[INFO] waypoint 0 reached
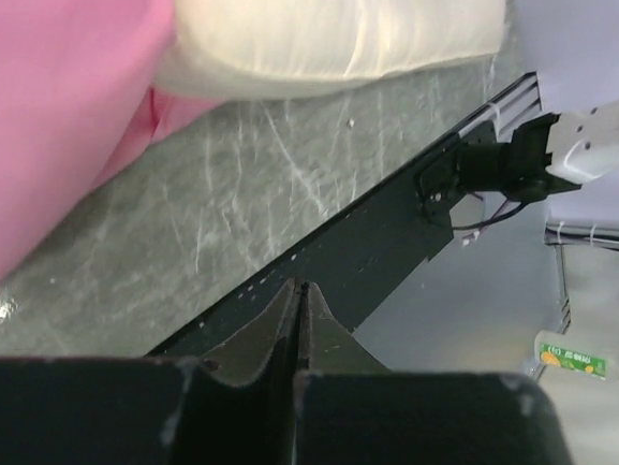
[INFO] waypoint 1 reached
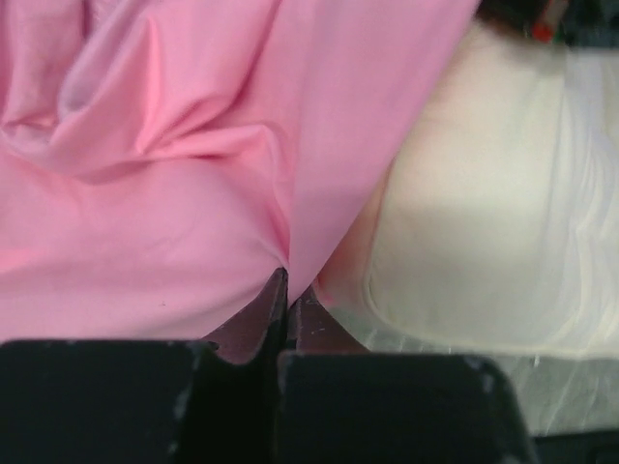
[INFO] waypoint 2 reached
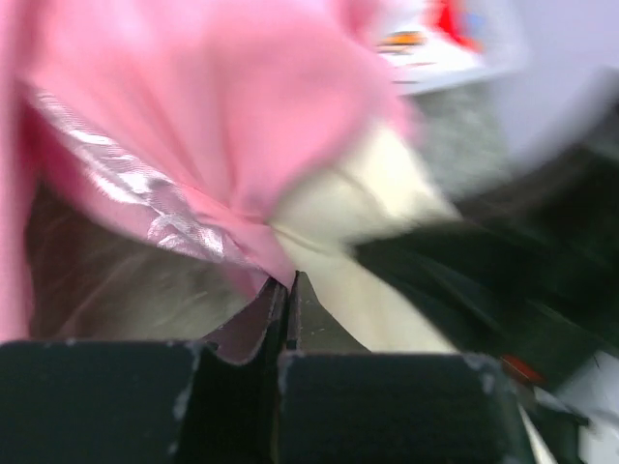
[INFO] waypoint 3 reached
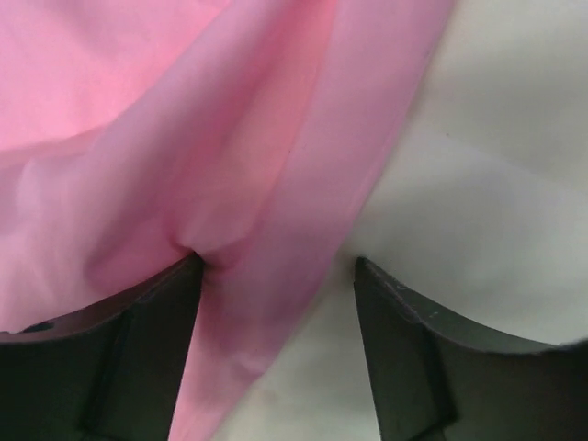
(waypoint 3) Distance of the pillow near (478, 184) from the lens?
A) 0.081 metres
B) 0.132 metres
B)
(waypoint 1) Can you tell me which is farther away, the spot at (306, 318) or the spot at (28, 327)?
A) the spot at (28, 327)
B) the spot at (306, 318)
A)
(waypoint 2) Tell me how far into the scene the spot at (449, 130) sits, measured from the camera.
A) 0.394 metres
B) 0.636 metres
B)
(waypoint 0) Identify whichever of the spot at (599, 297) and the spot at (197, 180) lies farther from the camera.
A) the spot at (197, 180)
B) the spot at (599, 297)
B)
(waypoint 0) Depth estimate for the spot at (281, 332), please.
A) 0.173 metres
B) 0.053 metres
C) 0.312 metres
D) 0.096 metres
D)
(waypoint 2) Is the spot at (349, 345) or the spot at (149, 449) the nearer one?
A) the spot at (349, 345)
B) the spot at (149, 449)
B)
